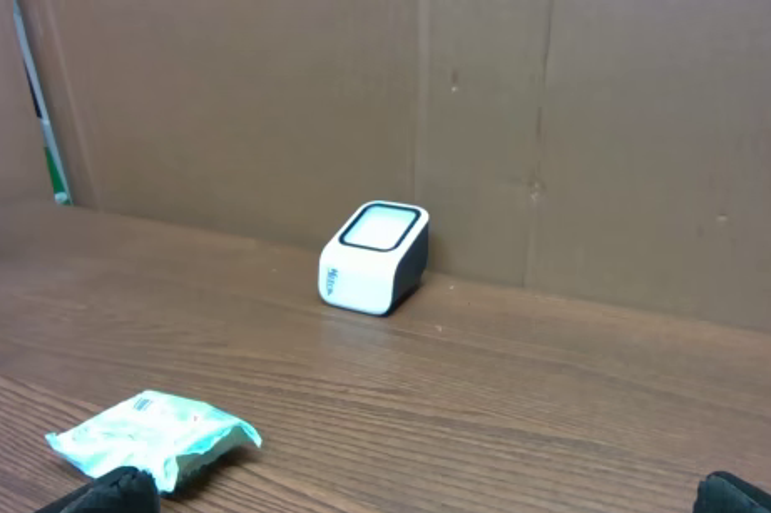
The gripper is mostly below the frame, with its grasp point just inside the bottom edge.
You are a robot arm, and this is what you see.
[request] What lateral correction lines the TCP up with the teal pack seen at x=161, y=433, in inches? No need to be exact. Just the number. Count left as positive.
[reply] 7
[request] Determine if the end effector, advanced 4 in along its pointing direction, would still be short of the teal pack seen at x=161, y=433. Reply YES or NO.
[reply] YES
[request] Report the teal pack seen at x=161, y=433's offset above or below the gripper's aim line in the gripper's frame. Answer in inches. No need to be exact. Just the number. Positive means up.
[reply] -6
